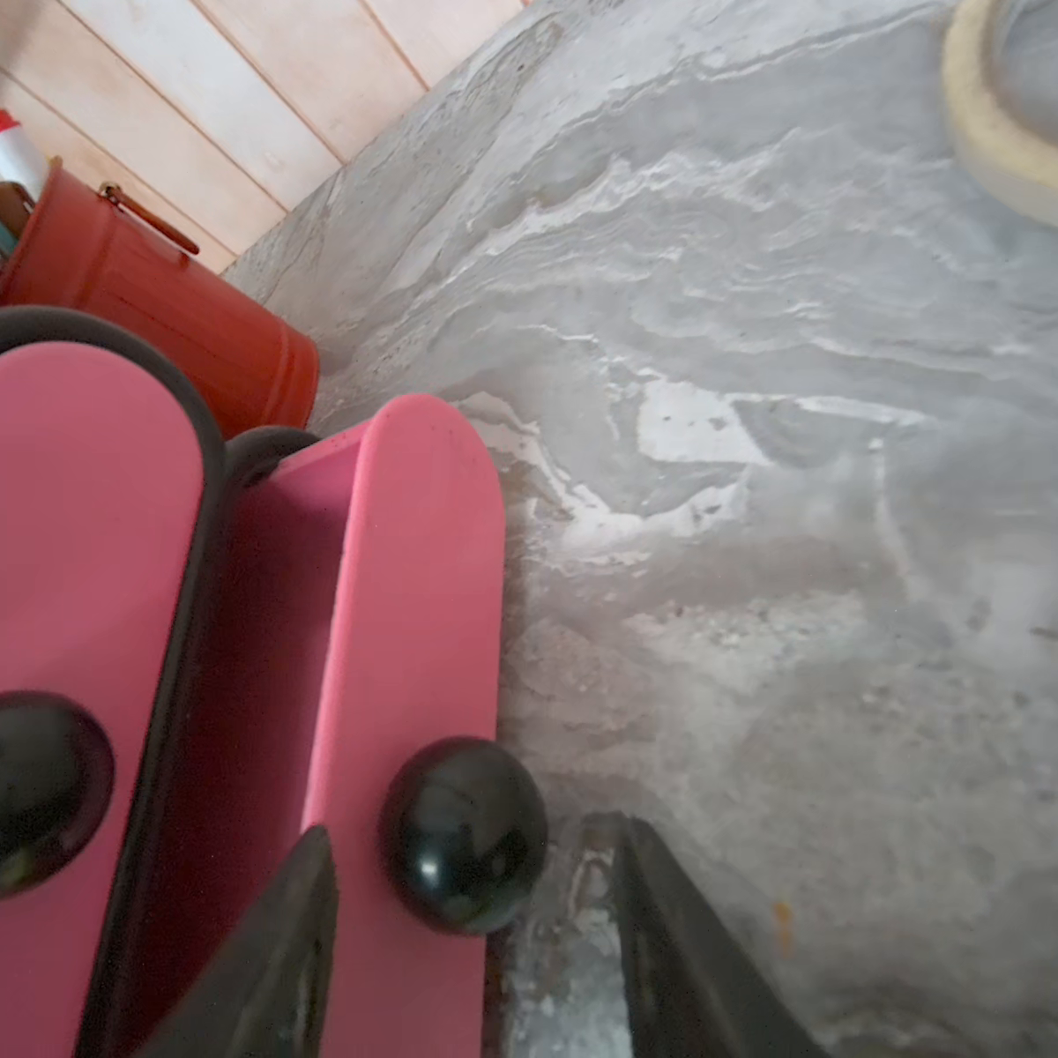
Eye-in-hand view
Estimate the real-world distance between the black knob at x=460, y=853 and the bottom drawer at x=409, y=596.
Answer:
Around 4.9 cm
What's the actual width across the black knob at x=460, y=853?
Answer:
Around 3.0 cm
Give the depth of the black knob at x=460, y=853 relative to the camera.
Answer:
Around 10.1 cm
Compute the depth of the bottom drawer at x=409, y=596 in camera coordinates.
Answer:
Around 13.0 cm
